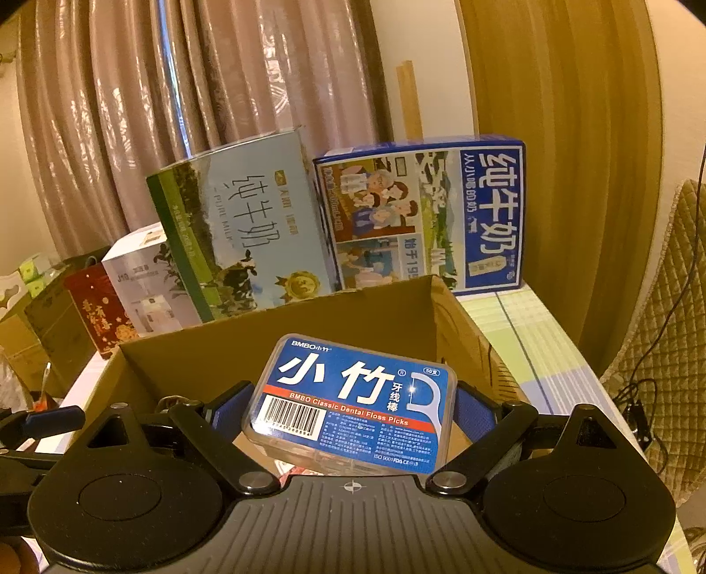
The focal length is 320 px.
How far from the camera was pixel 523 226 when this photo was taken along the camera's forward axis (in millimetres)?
416

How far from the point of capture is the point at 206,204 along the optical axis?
36.5 cm

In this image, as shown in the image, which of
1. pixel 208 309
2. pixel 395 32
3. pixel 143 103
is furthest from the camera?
pixel 143 103

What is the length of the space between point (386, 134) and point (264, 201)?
39.69 inches

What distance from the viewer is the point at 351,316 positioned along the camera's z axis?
0.306 meters

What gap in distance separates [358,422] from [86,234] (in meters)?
1.905

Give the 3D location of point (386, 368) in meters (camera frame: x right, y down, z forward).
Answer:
(0.013, 0.024, 0.125)

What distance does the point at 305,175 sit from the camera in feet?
1.182

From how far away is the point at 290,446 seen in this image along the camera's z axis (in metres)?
0.107

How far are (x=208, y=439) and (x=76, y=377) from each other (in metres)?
1.295

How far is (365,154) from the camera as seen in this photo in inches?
15.11

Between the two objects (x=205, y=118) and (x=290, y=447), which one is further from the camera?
(x=205, y=118)

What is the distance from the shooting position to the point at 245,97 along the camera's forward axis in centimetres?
106.7

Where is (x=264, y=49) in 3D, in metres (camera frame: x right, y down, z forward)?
(-0.328, -0.964, 0.936)

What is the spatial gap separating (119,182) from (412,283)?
1484 millimetres

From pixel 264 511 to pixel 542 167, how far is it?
60.8 centimetres

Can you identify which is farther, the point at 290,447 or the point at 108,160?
the point at 108,160

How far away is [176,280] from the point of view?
422mm

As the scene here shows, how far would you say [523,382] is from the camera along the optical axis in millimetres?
327

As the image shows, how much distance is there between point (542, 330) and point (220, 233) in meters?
0.438

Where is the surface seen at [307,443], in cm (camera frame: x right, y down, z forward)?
(-1.5, 4.8, 10.7)

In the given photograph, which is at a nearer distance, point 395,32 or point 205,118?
point 395,32

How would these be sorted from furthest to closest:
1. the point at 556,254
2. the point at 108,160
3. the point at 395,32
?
the point at 108,160
the point at 395,32
the point at 556,254
